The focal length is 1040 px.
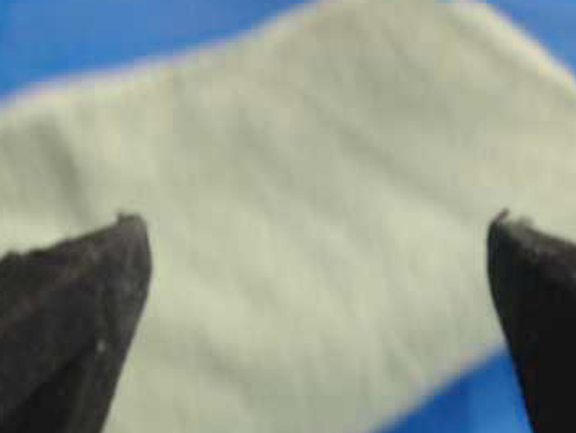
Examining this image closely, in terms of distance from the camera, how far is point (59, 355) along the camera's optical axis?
12.4 centimetres

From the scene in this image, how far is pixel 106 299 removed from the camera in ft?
0.46

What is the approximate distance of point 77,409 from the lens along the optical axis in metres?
0.14

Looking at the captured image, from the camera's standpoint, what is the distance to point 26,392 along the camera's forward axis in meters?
0.11

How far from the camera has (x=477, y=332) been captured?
36.9 centimetres

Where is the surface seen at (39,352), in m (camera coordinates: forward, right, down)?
(0.116, -0.028, 0.015)

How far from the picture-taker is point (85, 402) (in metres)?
0.14

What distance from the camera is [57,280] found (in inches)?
4.90

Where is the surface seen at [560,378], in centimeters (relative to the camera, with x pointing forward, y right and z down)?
(13.7, 3.6, 2.1)

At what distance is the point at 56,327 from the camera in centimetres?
12.1

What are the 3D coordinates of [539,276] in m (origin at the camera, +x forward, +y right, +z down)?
(0.136, 0.033, 0.008)

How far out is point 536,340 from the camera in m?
0.14
